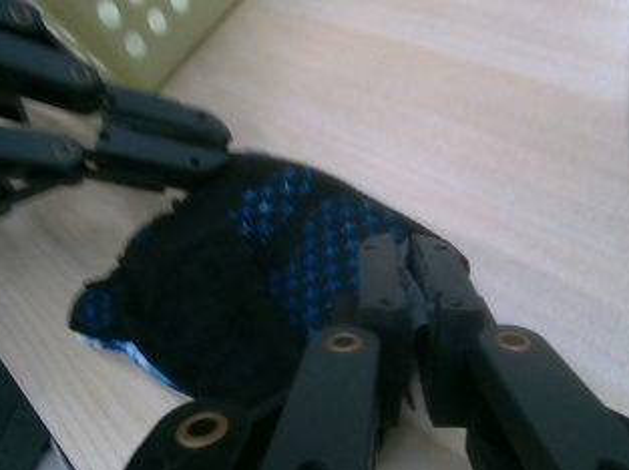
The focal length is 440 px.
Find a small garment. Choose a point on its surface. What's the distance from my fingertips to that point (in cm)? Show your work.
Where the fingertips would meet: pixel (395, 266), depth ~ 11.2 cm
Small garment: pixel (212, 302), depth ~ 13.5 cm
Forward = object depth - fingertip depth = 13.5 - 11.2 = 2.3 cm
Right of the fingertips ~ -5.5 cm
Down from the fingertips ~ 1.2 cm
Total distance = sqrt(forward**2 + right**2 + down**2) = sqrt(2.3**2 + (-5.5)**2 + 1.2**2) = 6.1 cm
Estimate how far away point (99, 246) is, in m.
0.176
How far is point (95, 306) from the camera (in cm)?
14.7
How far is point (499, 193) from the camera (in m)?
0.137
